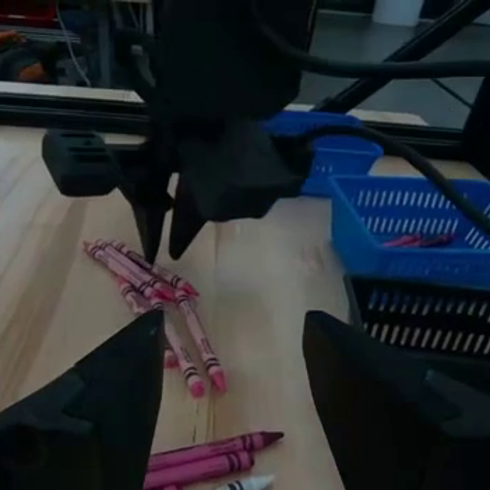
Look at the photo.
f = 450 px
[request] Do you know how far the fingertips are from the crayon located at (x=251, y=441)?
A: 0.236 meters B: 0.150 meters
[reply] B
